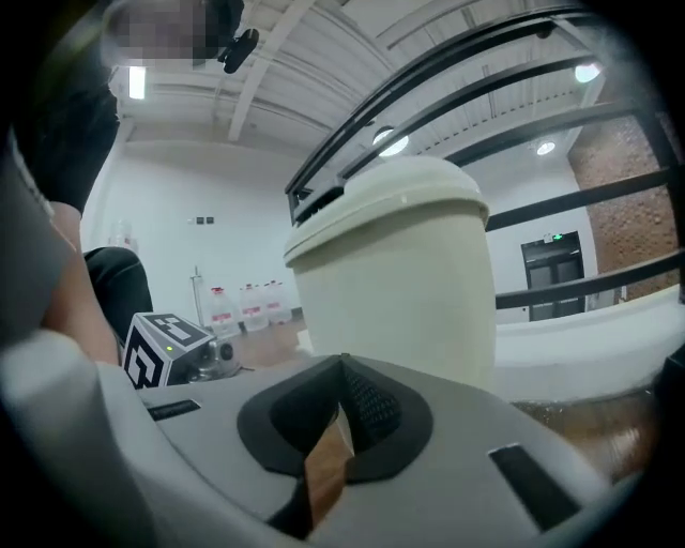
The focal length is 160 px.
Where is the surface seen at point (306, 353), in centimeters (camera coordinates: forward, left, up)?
(93.7, 22.4, -51.6)

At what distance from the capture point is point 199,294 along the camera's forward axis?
5.662 ft

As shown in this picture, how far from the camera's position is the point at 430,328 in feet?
0.382

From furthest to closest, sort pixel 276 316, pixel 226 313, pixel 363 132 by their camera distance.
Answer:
1. pixel 363 132
2. pixel 276 316
3. pixel 226 313

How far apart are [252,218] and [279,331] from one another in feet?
5.917

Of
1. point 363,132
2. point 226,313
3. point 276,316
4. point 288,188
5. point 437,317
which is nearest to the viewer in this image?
point 437,317

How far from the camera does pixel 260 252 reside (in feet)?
7.645

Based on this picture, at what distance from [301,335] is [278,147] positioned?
361.3cm

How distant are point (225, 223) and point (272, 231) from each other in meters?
0.747

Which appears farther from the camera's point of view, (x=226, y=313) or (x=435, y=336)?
(x=226, y=313)

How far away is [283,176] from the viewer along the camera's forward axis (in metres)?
2.753

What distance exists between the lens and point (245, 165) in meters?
2.323

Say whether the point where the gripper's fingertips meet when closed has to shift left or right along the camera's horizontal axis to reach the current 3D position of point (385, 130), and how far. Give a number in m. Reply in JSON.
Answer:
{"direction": "right", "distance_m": 0.667}

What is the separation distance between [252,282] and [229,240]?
710 mm

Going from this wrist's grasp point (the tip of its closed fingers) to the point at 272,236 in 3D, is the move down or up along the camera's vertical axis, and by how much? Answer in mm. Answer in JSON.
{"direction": "up", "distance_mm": 633}

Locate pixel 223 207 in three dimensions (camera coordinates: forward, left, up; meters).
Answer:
(2.060, 1.833, 0.991)

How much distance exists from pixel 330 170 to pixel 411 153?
2.469 m

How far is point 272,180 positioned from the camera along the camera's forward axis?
2615mm

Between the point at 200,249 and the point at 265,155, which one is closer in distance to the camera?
the point at 200,249

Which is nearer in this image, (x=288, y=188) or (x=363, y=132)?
(x=288, y=188)

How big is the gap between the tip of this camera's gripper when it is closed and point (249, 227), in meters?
2.716

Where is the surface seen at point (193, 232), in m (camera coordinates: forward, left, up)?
(1.768, 2.104, 0.547)

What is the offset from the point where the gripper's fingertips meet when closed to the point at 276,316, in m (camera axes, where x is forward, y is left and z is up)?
(2.068, 0.933, -0.588)

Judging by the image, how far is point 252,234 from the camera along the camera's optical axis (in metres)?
2.293

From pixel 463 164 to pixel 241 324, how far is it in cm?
247.9

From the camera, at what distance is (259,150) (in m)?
2.501

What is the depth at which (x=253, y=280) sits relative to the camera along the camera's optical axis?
218.9 cm
